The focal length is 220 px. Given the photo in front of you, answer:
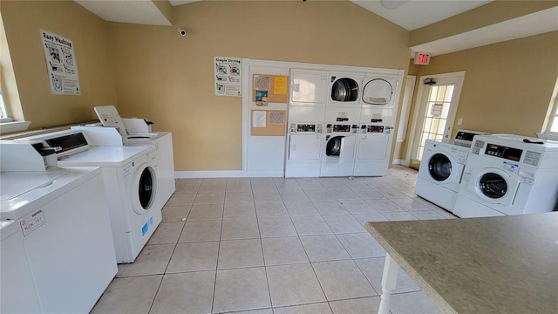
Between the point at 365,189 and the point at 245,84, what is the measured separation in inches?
107

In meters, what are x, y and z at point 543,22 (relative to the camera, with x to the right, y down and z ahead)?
(3.03, -1.54, 2.55)

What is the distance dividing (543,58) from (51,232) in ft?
17.1

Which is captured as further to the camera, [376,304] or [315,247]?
[315,247]

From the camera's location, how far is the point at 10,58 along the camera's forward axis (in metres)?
1.83

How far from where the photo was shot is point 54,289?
3.82 feet

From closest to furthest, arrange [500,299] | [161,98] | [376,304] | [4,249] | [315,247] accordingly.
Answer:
1. [500,299]
2. [4,249]
3. [376,304]
4. [315,247]
5. [161,98]

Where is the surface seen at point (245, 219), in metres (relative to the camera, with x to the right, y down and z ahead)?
(-0.41, 0.76, 2.73)

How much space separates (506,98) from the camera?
10.8ft

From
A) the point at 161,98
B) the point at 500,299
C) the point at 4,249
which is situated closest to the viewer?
the point at 500,299

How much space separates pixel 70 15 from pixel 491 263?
4.04 metres

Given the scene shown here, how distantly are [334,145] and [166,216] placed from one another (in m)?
3.08

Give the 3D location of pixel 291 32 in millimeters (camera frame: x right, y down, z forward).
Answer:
(209, -2052, 3686)

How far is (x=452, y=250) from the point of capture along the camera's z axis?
0.84 m

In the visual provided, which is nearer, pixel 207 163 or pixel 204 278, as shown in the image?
pixel 204 278

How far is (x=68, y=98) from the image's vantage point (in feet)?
8.14

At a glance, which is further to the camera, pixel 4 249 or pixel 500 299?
pixel 4 249

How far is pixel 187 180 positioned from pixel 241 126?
4.36 feet

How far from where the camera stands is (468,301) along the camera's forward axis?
0.63 metres

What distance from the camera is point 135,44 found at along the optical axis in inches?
133

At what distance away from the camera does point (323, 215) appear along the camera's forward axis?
9.57ft

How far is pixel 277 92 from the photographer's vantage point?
3807mm

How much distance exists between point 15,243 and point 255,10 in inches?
149
